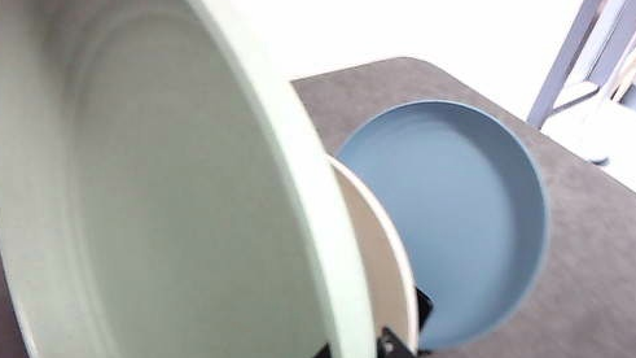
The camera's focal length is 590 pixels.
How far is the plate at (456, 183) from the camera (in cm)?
48.9
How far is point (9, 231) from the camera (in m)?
0.222
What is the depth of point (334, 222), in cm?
10.0
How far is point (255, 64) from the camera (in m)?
0.101
